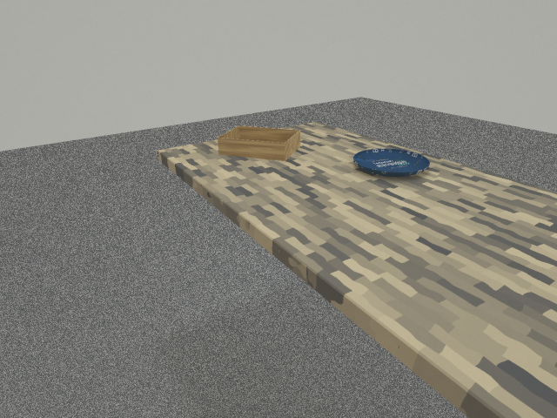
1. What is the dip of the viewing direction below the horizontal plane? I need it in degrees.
Around 26 degrees.
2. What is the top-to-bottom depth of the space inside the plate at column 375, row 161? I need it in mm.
Around 17 millimeters.
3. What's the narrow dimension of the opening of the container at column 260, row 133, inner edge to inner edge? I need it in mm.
Around 120 millimeters.
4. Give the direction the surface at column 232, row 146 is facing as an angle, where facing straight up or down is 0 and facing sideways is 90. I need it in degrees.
Around 90 degrees.
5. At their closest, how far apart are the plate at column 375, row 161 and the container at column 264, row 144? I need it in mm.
Around 155 millimeters.
